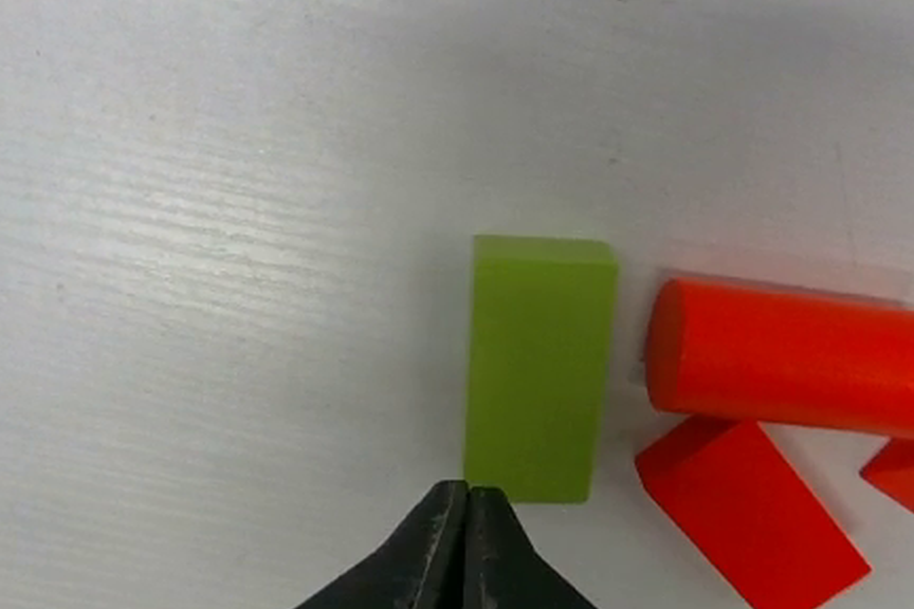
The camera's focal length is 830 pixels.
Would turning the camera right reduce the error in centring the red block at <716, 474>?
Yes
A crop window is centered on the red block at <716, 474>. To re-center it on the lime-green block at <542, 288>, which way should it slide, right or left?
Left
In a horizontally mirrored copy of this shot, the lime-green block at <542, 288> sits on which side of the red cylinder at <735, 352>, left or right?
Right
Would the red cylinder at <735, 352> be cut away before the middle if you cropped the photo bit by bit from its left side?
No
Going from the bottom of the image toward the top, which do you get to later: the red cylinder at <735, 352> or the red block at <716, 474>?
The red cylinder
